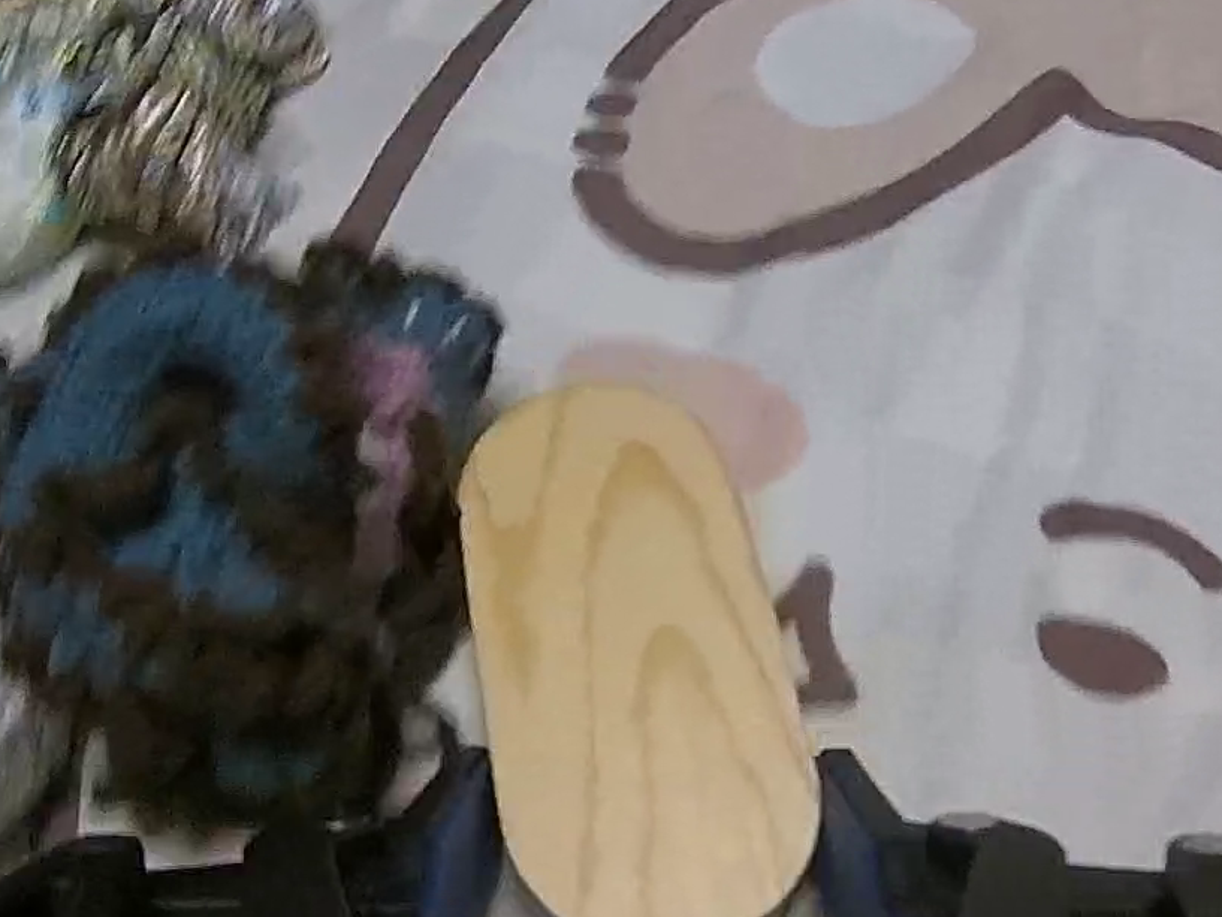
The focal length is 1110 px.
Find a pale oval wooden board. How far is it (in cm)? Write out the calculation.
Location: (658, 796)
Edge pixels: (485, 703), (785, 652)
Span in the image = √((785 - 485)² + (703 - 652)²) = 304 px
True span ≈ 3.6 cm
Depth = focal length × true span / span in the image = 1110 × 3.6 / 304 = 13.1 cm
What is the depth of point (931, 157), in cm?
22.8
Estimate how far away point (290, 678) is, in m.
0.13
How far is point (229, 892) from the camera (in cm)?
8.6
